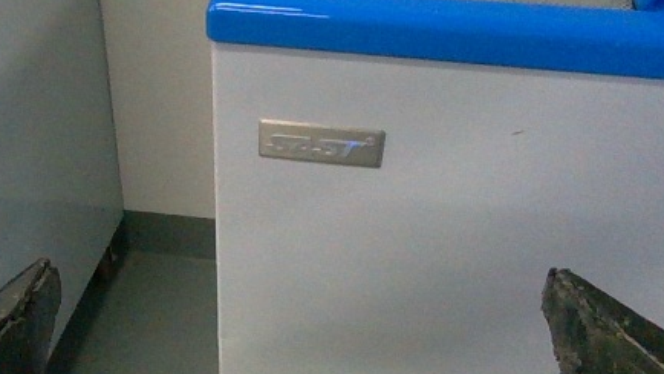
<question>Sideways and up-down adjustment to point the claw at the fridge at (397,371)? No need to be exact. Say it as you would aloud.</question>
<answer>right: one hundred one millimetres / down: two hundred eighty-five millimetres</answer>
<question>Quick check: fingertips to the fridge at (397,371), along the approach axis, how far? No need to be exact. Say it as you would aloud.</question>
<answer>two hundred twenty-seven millimetres</answer>
